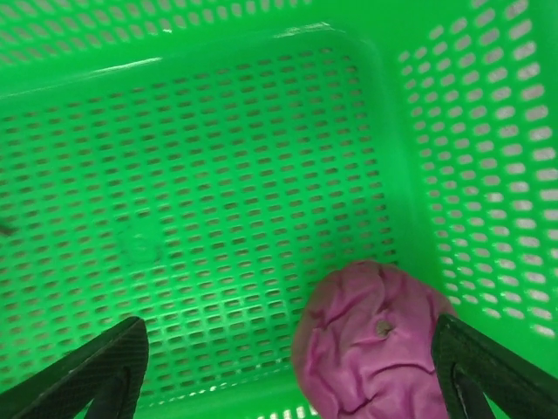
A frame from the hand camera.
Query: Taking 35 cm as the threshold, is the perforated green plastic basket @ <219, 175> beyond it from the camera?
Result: No
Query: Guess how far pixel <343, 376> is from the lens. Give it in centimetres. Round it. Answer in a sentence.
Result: The distance between the lens and pixel <343, 376> is 13 cm.
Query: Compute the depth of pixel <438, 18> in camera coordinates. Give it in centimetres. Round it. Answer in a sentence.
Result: Pixel <438, 18> appears at a camera distance of 14 cm.
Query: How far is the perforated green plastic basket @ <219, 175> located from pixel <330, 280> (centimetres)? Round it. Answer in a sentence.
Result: The straight-line distance between the perforated green plastic basket @ <219, 175> and pixel <330, 280> is 8 cm.
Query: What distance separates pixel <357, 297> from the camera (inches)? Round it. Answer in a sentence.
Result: Pixel <357, 297> sits 6 in from the camera.
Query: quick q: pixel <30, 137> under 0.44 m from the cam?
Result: Yes
